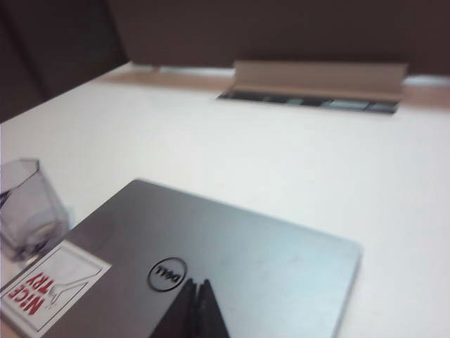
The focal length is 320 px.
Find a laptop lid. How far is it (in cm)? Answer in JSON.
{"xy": [233, 247], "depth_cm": 33.8}
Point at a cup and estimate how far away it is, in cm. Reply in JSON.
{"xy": [27, 207], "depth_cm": 37.0}
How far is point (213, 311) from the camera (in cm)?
8.3
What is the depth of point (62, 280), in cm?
34.0
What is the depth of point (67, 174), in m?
0.568
